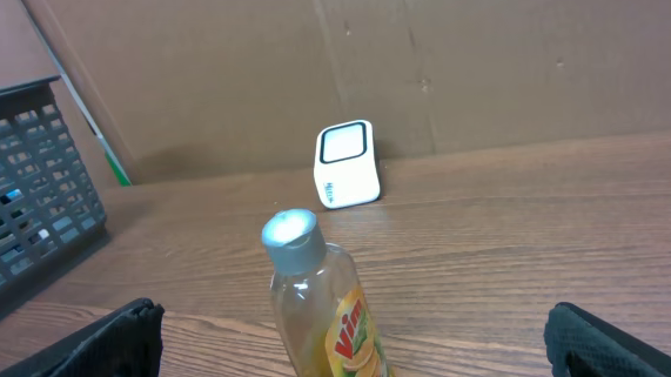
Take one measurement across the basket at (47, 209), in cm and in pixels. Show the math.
Real size ≈ 30.0 cm
Opposite edges: (48, 79), (48, 273)
Apparent size = 273 − 79 = 194 px
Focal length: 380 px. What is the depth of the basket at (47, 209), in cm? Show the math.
Distance from the camera = focal length × real size / apparent size = 380 × 30.0 / 194 = 58.8 cm
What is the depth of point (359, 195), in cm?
54.0
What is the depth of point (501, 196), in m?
0.471
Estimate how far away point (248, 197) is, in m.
0.687
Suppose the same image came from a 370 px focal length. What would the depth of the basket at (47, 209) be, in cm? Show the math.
Distance from the camera = focal length × real size / apparent size = 370 × 30.0 / 194 = 57.2 cm
